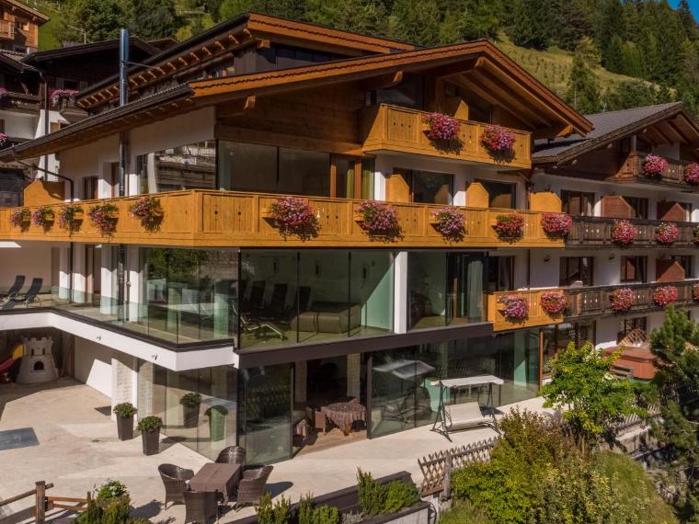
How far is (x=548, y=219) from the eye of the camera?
19535 mm

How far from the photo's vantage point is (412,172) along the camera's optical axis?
59.7 feet

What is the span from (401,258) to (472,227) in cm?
257

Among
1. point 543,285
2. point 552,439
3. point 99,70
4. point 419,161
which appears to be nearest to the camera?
point 552,439

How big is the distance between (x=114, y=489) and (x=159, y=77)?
13386 mm

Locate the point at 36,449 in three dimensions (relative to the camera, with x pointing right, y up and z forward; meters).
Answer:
(-7.46, -4.49, 15.84)

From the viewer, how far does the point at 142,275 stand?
1781 cm

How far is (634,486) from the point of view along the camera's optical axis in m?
15.7

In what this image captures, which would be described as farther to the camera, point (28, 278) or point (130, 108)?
point (28, 278)

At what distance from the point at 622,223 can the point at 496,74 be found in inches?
287

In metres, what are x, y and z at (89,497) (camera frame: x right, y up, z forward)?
(-4.28, -3.90, 10.90)

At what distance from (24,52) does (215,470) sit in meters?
36.5

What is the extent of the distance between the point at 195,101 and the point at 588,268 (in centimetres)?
1653

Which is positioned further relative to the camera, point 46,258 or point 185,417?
point 46,258

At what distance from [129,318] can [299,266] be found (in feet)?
16.1

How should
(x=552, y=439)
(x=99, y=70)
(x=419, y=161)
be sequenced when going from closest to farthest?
(x=552, y=439), (x=419, y=161), (x=99, y=70)

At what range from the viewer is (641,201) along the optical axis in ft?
83.9

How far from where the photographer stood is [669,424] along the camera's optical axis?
15738 mm

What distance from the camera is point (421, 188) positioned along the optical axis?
18.5 m

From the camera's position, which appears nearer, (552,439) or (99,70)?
(552,439)

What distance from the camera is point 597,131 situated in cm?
2270

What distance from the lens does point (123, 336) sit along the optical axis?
1620cm

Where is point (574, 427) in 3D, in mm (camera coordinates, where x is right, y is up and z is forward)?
(5863, -4303, 16171)
